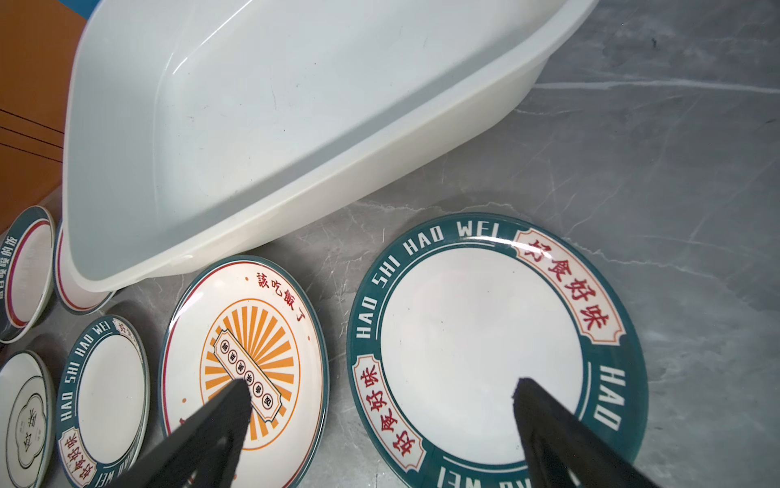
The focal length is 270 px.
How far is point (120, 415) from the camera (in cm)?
32.7
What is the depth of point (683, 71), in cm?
17.5
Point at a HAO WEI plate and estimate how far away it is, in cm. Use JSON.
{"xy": [483, 306], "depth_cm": 19.3}
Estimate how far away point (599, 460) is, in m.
0.060
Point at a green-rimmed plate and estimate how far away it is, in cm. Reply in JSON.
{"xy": [104, 383], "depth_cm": 34.5}
